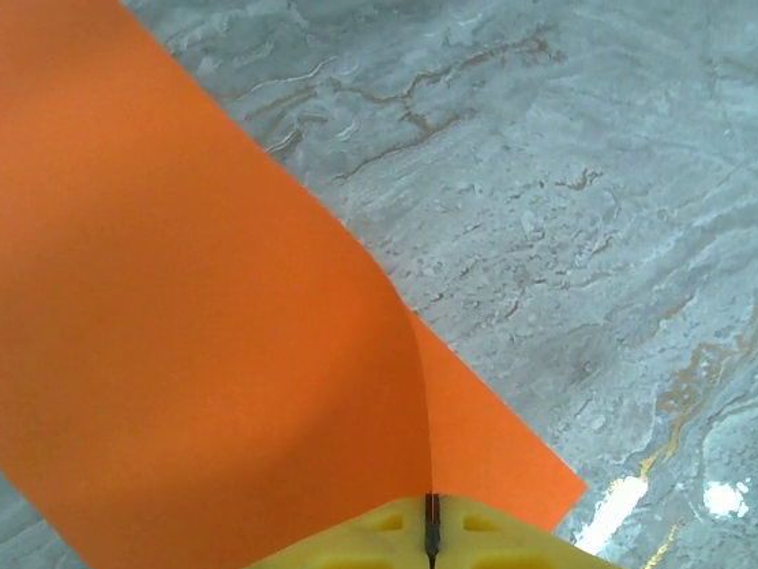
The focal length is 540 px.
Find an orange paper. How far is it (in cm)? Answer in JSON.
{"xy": [213, 382], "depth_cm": 12.9}
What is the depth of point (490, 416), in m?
0.141
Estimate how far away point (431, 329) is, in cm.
14.5
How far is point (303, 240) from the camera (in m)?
0.142
